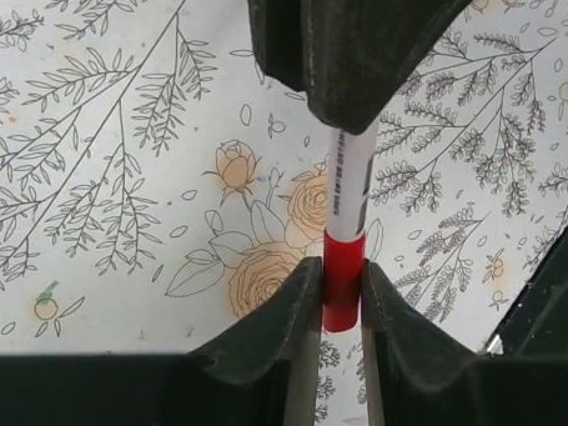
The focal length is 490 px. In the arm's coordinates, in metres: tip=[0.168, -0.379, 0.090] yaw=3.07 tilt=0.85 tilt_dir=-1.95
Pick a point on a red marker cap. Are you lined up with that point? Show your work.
Red marker cap: pixel (343, 257)
Where the gripper would land if it went straight down: (293, 242)
Gap right in the image ≈ -0.006 m (measured parallel to the ground, though from here the point appears right of the landing spot)
Gap up in the image ≈ 0.008 m (measured parallel to the ground, though from here the point appears below the landing spot)
Image right, in the arm's axes = (cos(yaw), sin(yaw)) = (cos(3.07), sin(3.07)) = (-0.997, 0.072)
Image up, in the arm's axes = (-sin(yaw), cos(yaw)) = (-0.072, -0.997)
Move = gap right × image right + gap up × image up = -0.006 × (-0.997, 0.072) + 0.008 × (-0.072, -0.997) = (0.005, -0.008) m
Goal = tip + move = (0.168, -0.379) + (0.005, -0.008) = (0.173, -0.387) m
Length of the move = √(0.005² + (-0.008)²) = 0.009 m
Lined up (within 0.02 m)? 0.009 < 0.02, so yes
